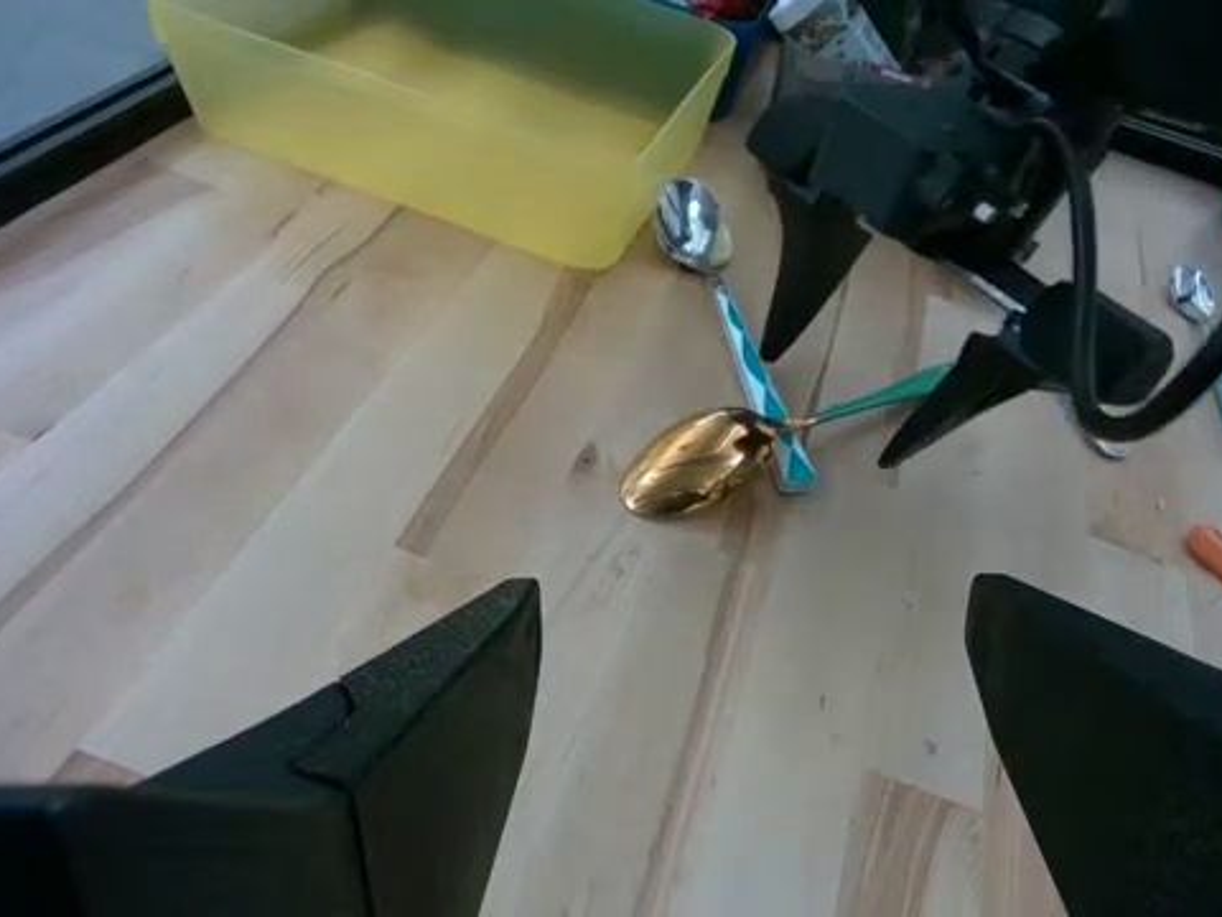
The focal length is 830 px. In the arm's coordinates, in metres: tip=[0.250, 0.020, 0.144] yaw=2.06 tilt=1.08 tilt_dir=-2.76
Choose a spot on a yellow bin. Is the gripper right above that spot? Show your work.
Yellow bin: at (477, 118)
Going straight down, the gripper lands at: (612, 909)
Gap right in the picture ≈ -0.088 m
Gap up in the picture ≈ 0.307 m
Picture right, in the arm's axes = (cos(yaw), sin(yaw)) = (cos(2.06), sin(2.06)) = (-0.470, 0.883)
Picture up, in the arm's axes = (-sin(yaw), cos(yaw)) = (-0.883, -0.470)
Move = gap right · picture right + gap up · picture up = -0.088 · (-0.470, 0.883) + 0.307 · (-0.883, -0.470) = (-0.230, -0.222) m
New position = tip + move = (0.250, 0.020) + (-0.230, -0.222) = (0.020, -0.202) m
Distance to move = √((-0.230)² + (-0.222)²) = 0.320 m
Lined up (within 0.02 m)? 0.320 ≥ 0.02, so no
